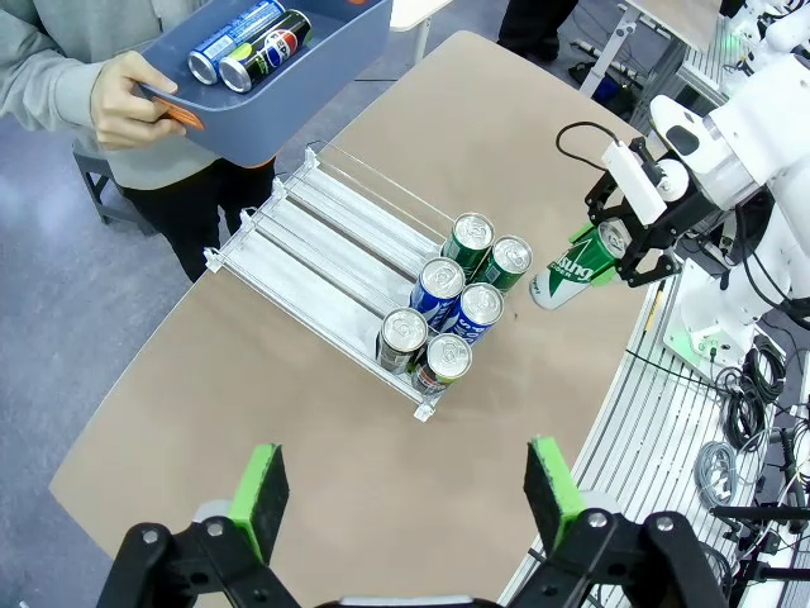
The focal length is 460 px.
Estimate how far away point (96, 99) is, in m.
0.331
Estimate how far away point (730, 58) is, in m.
1.470
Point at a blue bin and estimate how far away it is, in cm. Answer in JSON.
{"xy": [246, 127], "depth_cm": 40.3}
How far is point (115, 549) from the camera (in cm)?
46.1
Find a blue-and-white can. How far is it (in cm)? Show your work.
Location: (439, 284)
Edge pixels: (418, 279), (455, 301)
Apparent span = √((455 − 418)² + (301 − 279)²) = 43 px
Physical span ≈ 4.8 cm
Depth = focal length × physical span ÷ apparent span = 460 × 4.8 ÷ 43 = 51.3 cm
